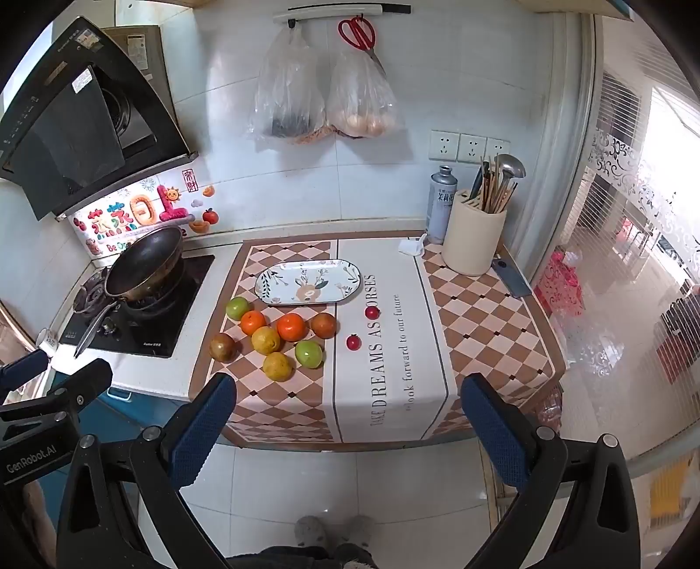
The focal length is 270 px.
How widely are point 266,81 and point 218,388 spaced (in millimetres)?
632

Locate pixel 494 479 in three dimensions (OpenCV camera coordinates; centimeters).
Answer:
(68.9, 86.0, 91.4)

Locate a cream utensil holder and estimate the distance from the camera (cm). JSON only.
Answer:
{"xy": [474, 238], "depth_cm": 62.6}

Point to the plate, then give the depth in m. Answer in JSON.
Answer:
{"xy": [310, 281], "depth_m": 0.721}

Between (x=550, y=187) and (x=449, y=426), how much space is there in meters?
0.744

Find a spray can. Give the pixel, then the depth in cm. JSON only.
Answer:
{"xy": [442, 204], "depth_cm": 71.3}

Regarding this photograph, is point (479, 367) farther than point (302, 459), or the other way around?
point (302, 459)

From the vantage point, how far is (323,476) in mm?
1014

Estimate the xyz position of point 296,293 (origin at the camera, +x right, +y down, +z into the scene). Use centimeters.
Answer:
(-13.3, -0.9, 68.8)

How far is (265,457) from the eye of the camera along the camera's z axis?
3.521 ft

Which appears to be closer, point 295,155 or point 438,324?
point 438,324

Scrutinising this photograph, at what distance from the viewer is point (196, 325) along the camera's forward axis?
2.098ft

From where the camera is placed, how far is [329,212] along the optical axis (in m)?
0.833

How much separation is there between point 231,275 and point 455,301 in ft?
2.113

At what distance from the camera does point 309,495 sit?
0.951m

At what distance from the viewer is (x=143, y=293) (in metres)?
0.577

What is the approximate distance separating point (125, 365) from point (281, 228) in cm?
66.2

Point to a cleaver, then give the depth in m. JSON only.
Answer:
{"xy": [512, 281], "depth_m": 0.685}

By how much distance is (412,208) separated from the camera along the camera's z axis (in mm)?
821

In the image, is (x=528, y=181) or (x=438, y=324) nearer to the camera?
(x=438, y=324)

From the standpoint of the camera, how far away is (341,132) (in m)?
0.613
